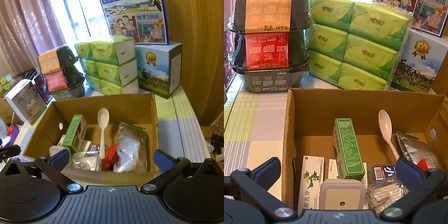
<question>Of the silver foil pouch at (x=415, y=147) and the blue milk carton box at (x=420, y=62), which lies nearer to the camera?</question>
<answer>the silver foil pouch</answer>
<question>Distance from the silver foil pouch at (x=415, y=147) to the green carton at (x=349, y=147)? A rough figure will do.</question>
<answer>16 cm</answer>
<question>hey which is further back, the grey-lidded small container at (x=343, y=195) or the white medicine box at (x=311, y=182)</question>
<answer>the white medicine box</answer>
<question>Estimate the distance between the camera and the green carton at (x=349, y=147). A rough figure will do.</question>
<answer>30 cm</answer>
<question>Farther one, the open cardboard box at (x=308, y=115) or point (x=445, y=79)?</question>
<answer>point (x=445, y=79)</answer>
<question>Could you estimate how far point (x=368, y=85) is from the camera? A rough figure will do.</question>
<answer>48 cm</answer>
